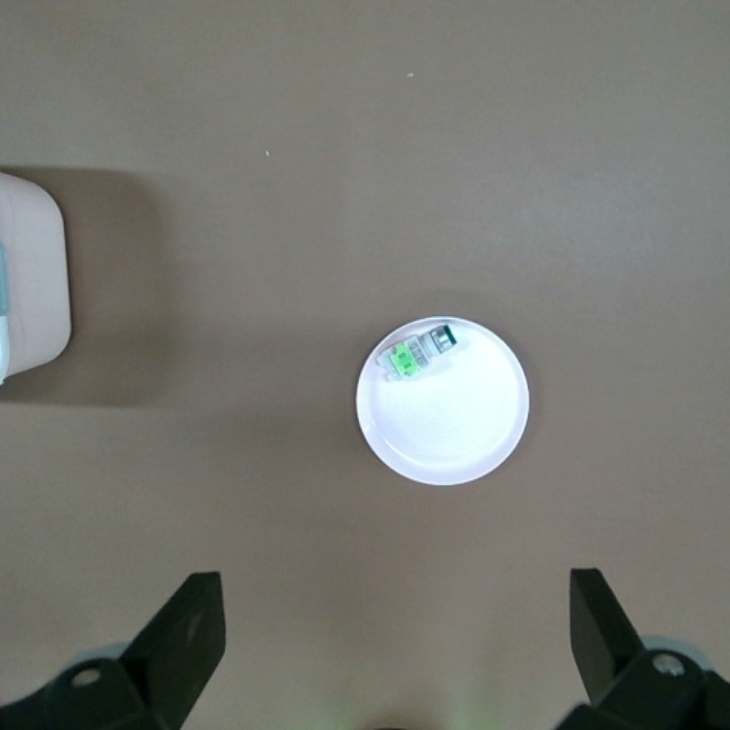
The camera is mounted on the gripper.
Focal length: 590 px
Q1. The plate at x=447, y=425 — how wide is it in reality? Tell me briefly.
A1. About 185 millimetres.

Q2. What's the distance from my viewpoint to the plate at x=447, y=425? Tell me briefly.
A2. Close to 651 millimetres.

